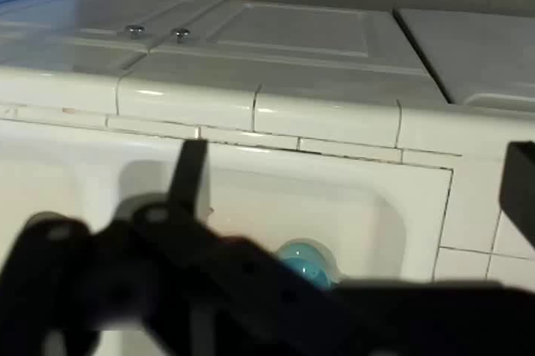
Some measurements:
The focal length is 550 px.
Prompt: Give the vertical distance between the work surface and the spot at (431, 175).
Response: 0.0 centimeters

